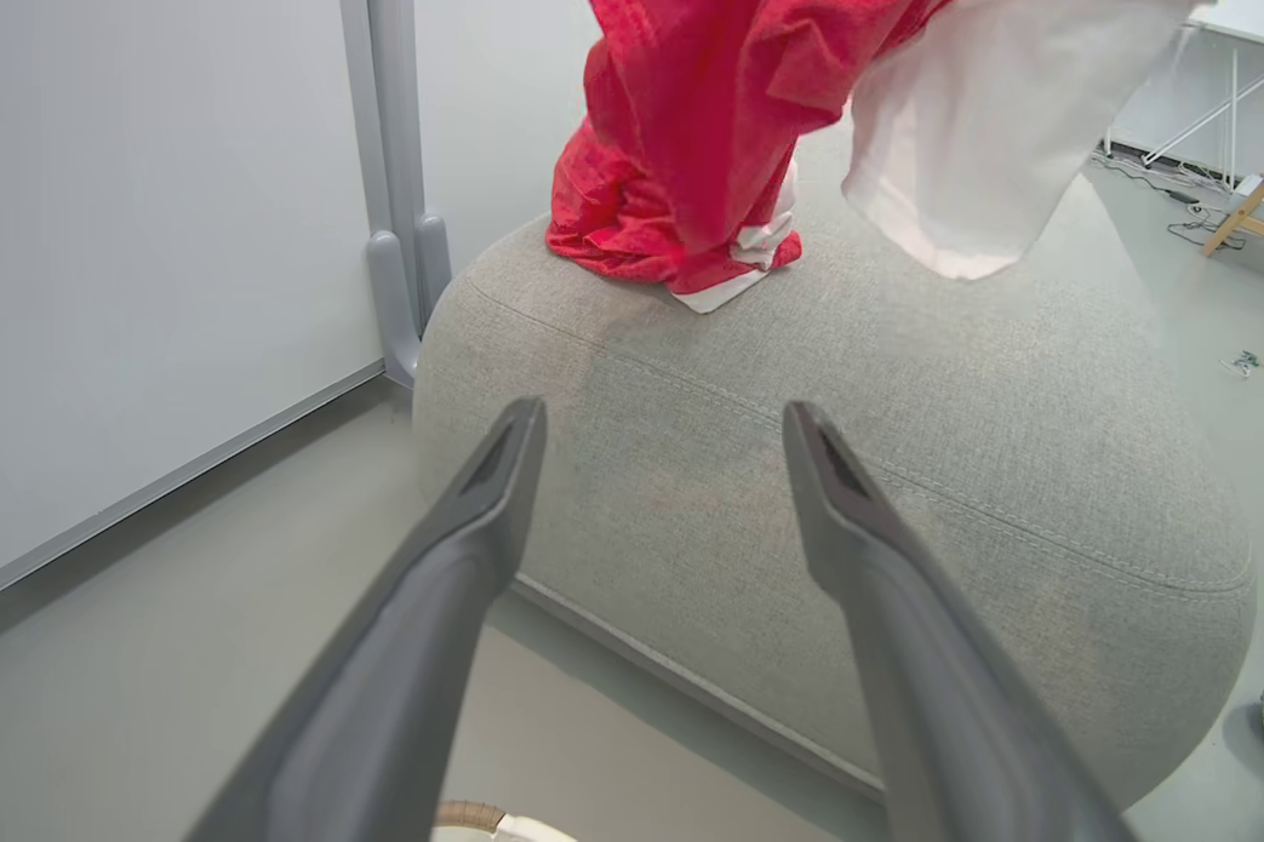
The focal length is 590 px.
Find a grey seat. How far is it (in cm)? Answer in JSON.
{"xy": [993, 385], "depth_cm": 34.6}
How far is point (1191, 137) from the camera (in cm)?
302.7
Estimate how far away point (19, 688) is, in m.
0.431
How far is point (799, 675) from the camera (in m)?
0.361
